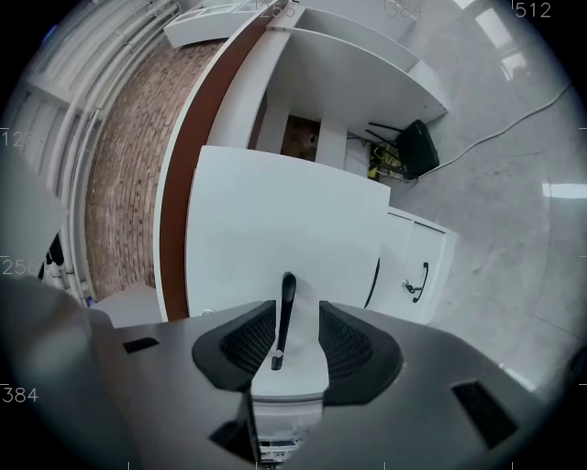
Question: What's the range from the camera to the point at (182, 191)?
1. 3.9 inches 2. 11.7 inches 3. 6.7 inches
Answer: 3

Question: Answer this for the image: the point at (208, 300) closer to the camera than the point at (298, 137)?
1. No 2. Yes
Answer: 2

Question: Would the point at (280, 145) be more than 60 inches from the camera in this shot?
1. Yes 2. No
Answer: 2

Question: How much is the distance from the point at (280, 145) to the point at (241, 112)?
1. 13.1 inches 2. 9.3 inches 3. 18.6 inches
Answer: 3

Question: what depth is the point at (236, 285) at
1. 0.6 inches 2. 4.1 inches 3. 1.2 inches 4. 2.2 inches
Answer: 2

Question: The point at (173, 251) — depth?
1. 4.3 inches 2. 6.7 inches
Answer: 2

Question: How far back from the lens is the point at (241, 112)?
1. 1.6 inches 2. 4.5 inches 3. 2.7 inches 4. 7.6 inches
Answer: 4

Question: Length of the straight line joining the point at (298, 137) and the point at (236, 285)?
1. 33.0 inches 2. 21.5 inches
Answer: 1

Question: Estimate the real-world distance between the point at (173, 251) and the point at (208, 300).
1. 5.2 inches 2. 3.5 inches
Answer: 1

